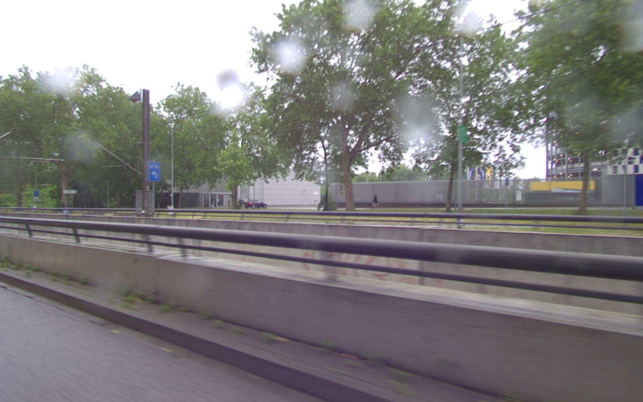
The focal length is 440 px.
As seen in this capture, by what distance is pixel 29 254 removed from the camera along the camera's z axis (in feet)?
28.4

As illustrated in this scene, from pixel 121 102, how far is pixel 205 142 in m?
14.0

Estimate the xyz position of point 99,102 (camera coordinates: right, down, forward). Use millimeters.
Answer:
(-31520, -13555, 60885)

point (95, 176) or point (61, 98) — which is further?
point (95, 176)

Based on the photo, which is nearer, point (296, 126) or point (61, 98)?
point (296, 126)

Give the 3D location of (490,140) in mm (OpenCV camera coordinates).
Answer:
(16717, -5838, 43545)

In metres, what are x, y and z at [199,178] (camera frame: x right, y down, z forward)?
(-16.69, -2.97, 59.43)

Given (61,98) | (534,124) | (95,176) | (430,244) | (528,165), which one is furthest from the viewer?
(95,176)

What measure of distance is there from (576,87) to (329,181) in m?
35.1

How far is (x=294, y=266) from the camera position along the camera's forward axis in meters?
14.7

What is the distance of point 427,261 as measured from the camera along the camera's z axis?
38.5 ft

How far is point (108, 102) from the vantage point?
2421 inches

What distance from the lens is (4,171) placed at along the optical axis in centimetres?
7316

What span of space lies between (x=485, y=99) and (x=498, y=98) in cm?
122

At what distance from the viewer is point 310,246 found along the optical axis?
14211mm

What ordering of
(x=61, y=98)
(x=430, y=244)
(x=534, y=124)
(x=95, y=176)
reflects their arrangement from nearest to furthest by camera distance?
(x=430, y=244)
(x=534, y=124)
(x=61, y=98)
(x=95, y=176)

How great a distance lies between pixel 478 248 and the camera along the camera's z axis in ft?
35.8

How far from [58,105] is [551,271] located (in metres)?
60.0

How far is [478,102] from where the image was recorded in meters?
38.2

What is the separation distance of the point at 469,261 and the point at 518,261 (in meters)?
1.12

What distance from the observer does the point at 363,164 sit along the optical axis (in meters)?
48.6

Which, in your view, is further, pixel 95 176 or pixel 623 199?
pixel 95 176

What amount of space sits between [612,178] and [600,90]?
94.4 feet
